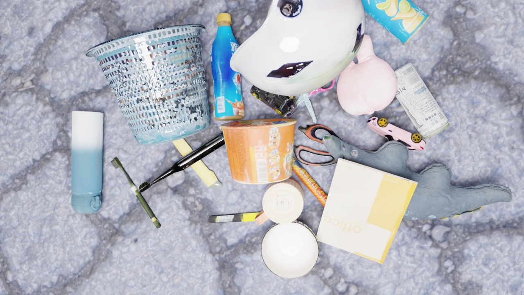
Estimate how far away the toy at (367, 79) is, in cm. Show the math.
Edges: (367, 34), (368, 115)
True size ≈ 16.0 cm
Size in pixels = √((368 - 367)² + (115 - 34)²) = 81 px
Focal length ≈ 380 px
Distance from the camera = focal length × true size / size in pixels = 380 × 16.0 / 81 = 75.1 cm
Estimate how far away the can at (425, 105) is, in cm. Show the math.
Edges: (397, 69), (437, 133)
True size ≈ 15.0 cm
Size in pixels = √((437 - 397)² + (133 - 69)²) = 75 px
Distance from the camera = focal length × true size / size in pixels = 380 × 15.0 / 75 = 76.0 cm
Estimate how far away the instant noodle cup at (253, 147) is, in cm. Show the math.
Edges: (219, 127), (294, 127)
True size ≈ 14.8 cm
Size in pixels = 294 - 219 = 75 px
Distance from the camera = focal length × true size / size in pixels = 380 × 14.8 / 75 = 75.0 cm
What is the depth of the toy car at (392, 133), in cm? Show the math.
Edges: (367, 120), (425, 146)
True size ≈ 12.7 cm
Size in pixels = √((425 - 367)² + (146 - 120)²) = 64 px
Distance from the camera = focal length × true size / size in pixels = 380 × 12.7 / 64 = 75.4 cm
